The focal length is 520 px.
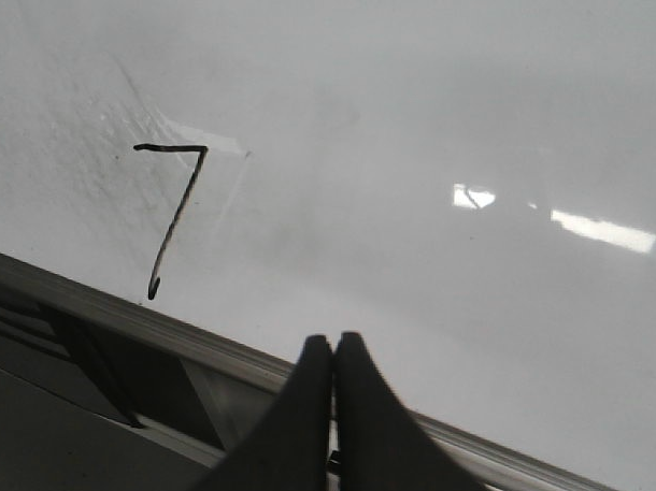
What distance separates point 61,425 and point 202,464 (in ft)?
2.10

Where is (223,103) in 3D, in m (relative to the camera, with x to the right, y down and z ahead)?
(-0.055, -0.074, 0.274)

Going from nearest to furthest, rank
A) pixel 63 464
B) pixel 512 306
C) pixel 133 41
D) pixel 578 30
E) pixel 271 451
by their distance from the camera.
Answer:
pixel 271 451
pixel 578 30
pixel 512 306
pixel 133 41
pixel 63 464

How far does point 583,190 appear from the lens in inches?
8.71

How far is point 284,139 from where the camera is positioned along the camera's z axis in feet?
0.87

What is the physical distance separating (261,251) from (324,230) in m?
0.04

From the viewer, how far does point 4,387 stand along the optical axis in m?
1.21

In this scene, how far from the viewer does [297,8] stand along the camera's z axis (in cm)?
25.2

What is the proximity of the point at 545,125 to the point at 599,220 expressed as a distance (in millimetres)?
46

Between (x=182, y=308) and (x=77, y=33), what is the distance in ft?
0.55

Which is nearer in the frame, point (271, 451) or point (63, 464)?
point (271, 451)

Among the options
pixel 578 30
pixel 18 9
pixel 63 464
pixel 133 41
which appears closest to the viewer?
pixel 578 30

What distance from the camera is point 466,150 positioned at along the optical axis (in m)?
0.23

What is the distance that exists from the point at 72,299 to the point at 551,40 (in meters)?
0.29

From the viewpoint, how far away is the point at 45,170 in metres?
0.32

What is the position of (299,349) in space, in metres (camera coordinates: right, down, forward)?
(-0.015, 0.055, 0.280)

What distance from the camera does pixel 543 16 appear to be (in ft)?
0.71

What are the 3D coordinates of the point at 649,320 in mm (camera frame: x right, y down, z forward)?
(134, 31, 220)

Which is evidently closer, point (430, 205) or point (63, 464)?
point (430, 205)

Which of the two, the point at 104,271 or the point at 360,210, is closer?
the point at 360,210

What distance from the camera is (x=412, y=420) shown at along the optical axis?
8.2cm

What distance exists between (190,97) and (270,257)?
0.10m

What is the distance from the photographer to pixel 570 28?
21.3 cm
